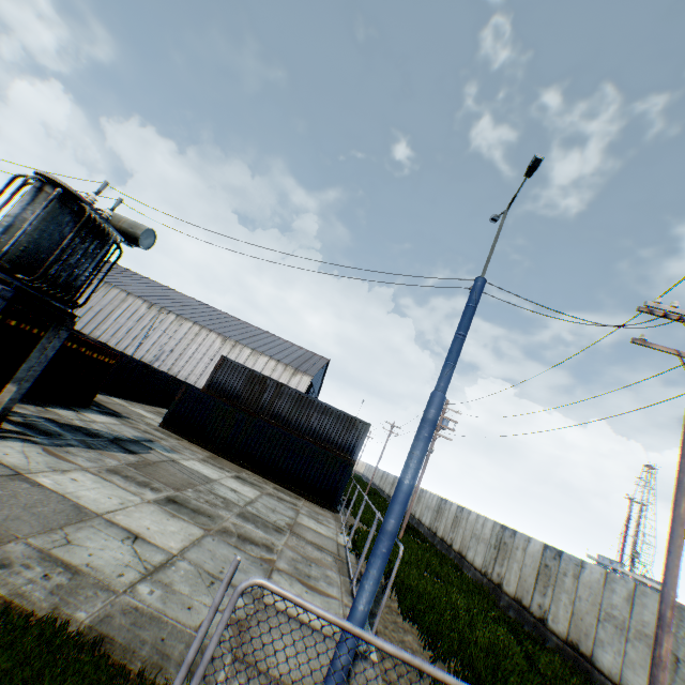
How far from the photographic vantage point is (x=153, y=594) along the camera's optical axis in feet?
18.8

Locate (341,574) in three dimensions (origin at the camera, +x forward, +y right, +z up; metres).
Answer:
(10.91, -0.02, -7.38)

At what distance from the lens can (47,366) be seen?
14.2m

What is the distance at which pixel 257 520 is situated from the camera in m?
12.2

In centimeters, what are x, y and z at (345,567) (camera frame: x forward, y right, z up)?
(1167, 9, -768)

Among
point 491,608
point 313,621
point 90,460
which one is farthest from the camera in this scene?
point 491,608

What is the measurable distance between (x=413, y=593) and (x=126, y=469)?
10.8 m

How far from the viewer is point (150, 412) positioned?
85.0 ft

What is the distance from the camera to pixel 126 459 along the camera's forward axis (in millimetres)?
12133

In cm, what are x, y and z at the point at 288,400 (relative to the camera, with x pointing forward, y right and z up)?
(2489, -393, -424)

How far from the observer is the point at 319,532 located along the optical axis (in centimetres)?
1464

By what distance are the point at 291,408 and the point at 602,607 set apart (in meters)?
18.6

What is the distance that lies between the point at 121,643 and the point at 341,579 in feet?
24.2

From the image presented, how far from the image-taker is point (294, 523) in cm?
1415

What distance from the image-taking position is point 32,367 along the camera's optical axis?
9602mm

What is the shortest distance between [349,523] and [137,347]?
127 feet

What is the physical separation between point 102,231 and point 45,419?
7.49m

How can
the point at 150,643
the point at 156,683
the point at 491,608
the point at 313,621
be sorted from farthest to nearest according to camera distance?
the point at 491,608, the point at 313,621, the point at 150,643, the point at 156,683

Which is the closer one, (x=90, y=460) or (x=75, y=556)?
(x=75, y=556)

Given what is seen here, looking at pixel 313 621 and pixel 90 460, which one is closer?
pixel 313 621

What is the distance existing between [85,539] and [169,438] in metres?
14.3

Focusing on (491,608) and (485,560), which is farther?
(485,560)

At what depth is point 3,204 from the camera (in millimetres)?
8297
